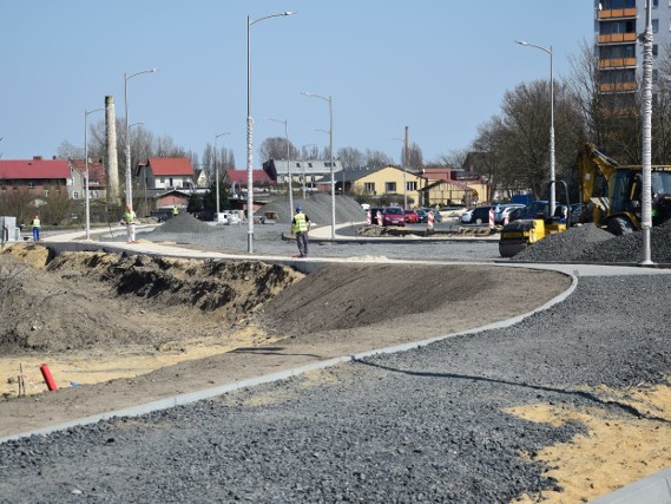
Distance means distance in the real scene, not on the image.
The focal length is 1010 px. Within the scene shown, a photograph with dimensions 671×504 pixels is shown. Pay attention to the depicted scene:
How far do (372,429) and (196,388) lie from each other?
8.54ft

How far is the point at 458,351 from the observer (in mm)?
13007

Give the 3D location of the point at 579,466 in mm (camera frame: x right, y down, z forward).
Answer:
(1909, 1678, 7905)

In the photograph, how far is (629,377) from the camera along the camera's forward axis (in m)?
11.4

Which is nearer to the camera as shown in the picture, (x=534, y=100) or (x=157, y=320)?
(x=157, y=320)

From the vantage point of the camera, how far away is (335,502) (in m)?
6.83

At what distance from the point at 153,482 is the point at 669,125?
49992 mm

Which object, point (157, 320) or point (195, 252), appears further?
point (195, 252)

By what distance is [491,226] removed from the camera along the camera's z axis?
5737 centimetres

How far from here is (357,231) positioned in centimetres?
6394

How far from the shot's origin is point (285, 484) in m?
7.18

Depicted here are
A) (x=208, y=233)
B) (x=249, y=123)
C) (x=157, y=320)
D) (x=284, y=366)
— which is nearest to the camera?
(x=284, y=366)

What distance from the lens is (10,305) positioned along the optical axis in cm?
2619

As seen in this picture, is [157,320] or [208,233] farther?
[208,233]

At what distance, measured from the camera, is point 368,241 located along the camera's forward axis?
5003cm

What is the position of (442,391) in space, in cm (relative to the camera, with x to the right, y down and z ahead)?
(111, 144, 1046)

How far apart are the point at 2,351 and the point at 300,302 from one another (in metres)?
8.04

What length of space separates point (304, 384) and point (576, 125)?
5314cm

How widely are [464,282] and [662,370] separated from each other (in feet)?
36.6

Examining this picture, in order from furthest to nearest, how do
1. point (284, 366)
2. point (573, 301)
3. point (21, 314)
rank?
point (21, 314)
point (573, 301)
point (284, 366)

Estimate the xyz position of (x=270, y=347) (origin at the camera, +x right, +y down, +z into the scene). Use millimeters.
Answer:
(-943, 1388, 14696)

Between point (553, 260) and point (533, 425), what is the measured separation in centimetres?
1984

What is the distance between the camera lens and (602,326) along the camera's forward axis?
48.4 ft
